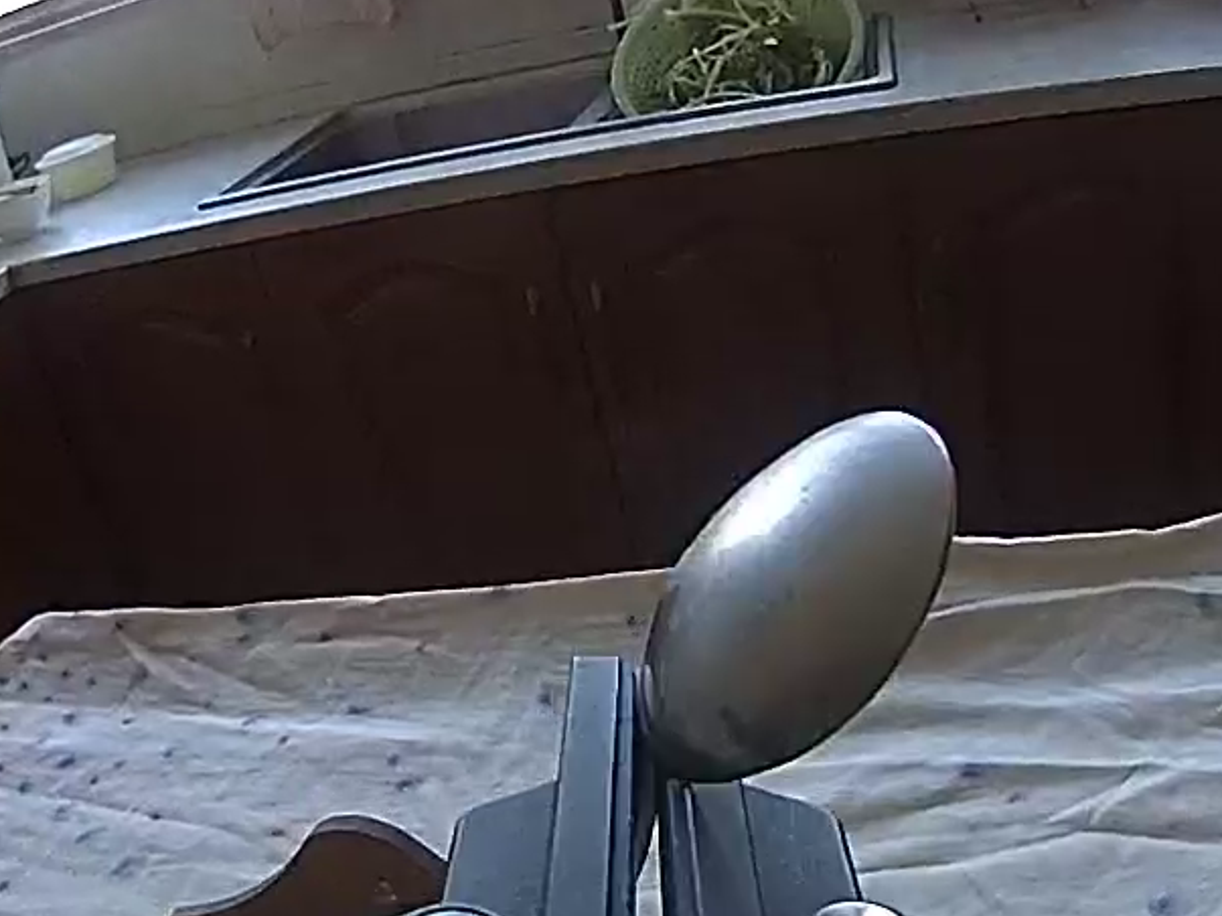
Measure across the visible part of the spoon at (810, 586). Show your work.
True size ~ 3.5 cm
Opposite edges: (655, 754), (941, 445)
Size in the image = sqrt((941 - 655)**2 + (754 - 445)**2) = 421 px
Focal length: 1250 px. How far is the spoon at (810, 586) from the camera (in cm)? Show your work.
Depth = focal length * true size / size in the image = 1250 * 3.5 / 421 = 10.4 cm
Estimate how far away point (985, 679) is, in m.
0.45
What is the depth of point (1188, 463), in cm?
120.9
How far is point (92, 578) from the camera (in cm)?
146.7
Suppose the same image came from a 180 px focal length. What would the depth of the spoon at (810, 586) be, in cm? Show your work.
Depth = focal length * true size / size in the image = 180 * 3.5 / 421 = 1.5 cm
